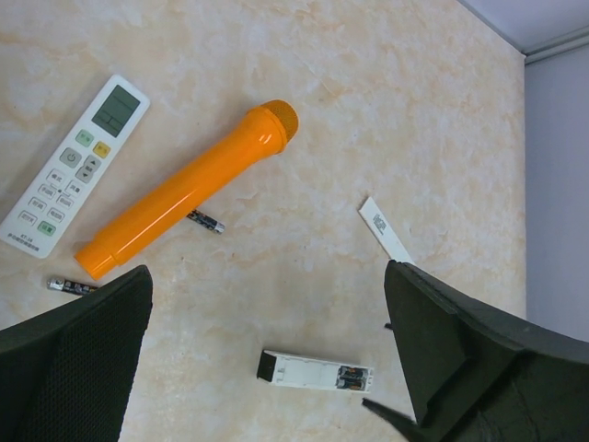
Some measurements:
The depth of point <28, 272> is 0.275m.
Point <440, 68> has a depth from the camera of 0.634m.
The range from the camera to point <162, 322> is 0.335m.
